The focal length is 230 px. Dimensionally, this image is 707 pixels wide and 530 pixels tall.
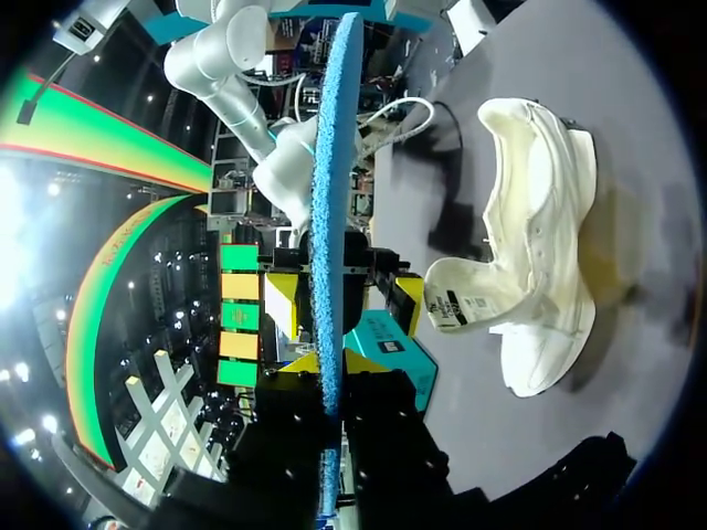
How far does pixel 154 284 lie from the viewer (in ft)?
13.663

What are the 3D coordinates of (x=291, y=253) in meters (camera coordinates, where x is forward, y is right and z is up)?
(0.197, -0.046, 0.009)

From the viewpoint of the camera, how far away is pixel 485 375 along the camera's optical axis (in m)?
0.276

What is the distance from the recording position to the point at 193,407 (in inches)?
183.28

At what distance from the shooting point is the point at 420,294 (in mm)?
159

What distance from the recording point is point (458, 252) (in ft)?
1.244

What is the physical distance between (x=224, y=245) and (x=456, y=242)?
688.7 centimetres

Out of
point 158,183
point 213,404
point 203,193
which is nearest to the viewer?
point 158,183

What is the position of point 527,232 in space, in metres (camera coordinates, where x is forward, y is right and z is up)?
(0.119, 0.120, 0.021)

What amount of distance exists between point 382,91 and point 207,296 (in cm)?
705.3

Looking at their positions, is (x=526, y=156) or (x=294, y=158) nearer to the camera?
(x=526, y=156)

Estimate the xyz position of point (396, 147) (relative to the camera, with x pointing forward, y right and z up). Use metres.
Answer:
(0.674, 0.164, 0.375)

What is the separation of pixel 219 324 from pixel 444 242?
7.748 metres

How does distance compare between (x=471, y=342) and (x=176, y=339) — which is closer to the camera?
(x=471, y=342)

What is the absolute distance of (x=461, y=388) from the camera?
32.9cm

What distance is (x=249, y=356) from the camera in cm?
644.3

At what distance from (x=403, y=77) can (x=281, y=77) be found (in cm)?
144.3

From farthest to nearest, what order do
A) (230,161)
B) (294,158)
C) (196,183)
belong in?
(196,183) > (230,161) > (294,158)

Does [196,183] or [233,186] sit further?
[196,183]

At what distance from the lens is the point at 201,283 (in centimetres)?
616.5

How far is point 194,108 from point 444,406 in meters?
7.326

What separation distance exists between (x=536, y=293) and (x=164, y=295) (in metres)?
6.476

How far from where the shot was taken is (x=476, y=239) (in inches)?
12.89
